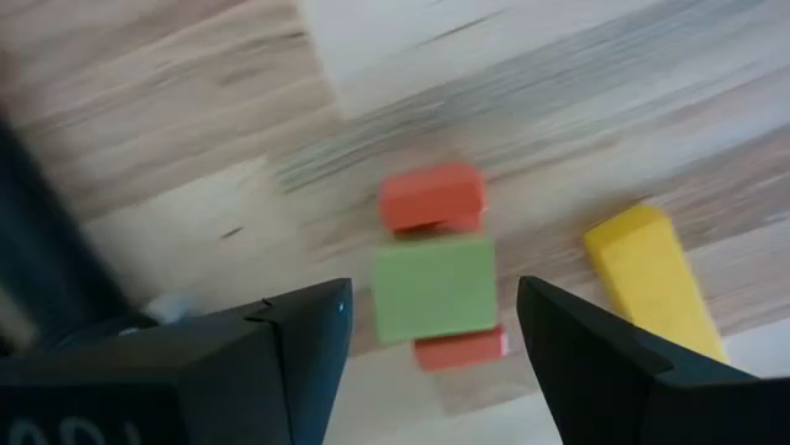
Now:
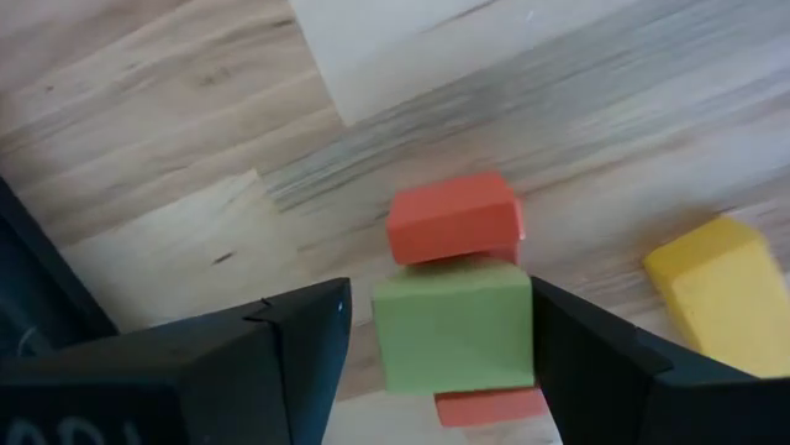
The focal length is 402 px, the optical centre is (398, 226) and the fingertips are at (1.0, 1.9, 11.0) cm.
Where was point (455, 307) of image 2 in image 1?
[435, 261]
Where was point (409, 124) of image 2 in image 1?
[397, 121]
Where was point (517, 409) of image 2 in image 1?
[484, 353]
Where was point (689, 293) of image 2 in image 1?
[615, 264]
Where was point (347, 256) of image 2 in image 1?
[341, 232]
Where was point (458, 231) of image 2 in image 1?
[437, 203]
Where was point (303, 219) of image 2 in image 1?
[304, 199]
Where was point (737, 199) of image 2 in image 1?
[652, 189]
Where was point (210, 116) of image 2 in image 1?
[227, 110]
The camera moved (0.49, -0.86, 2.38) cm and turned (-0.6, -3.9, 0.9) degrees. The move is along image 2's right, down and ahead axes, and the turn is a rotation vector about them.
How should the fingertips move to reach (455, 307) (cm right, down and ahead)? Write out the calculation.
In image 1: (435, 261)
Lens distortion: small
Corrected for the turn = (435, 261) rotated by (0.6, 3.9, -0.9) degrees = (463, 256)
Shift in y = 256 - 307 = -51 px
Pixels from centre = 256 - 226 = 30 px
Depth = (focal length · move down - pixels from centre · move ahead) / shift = (402 · (-0.86) - 30 · 2.38) / (-51) = (-345.72 - 71.4) / (-51) = -417.12 / (-51) = 8.2 cm
Right of the camera = (x - centre x) · depth / focal length = (455 - 398) · 8.2 / 402 = 1.2 cm
Down from the camera = (y - centre y) · depth / focal length = (307 - 226) · 8.2 / 402 = 1.7 cm
From the fingertips = (right, down, depth) - fingertips = (1.2, 1.7, 8.2) - (1.0, 1.9, 11.0) = (0.2, -0.2, -2.8) cm
Between the fingers? maybe
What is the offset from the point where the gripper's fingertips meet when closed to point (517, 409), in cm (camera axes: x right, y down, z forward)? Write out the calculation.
In image 1: (484, 353)
Lens distortion: small
Corrected for the turn = (484, 353) rotated by (0.6, 3.9, -0.9) degrees = (515, 349)
Shift in y = 349 - 409 = -60 px
Pixels from centre = 349 - 226 = 123 px
Depth = (focal length · move down - pixels from centre · move ahead) / shift = (402 · (-0.86) - 123 · 2.38) / (-60) = (-345.72 - 292.74) / (-60) = -638.46 / (-60) = 10.6 cm
Right of the camera = (x - centre x) · depth / focal length = (517 - 398) · 10.6 / 402 = 3.1 cm
Down from the camera = (y - centre y) · depth / focal length = (409 - 226) · 10.6 / 402 = 4.8 cm
From the fingertips = (right, down, depth) - fingertips = (3.1, 4.8, 10.6) - (1.0, 1.9, 11.0) = (2.1, 2.9, -0.4) cm
Between the fingers? no
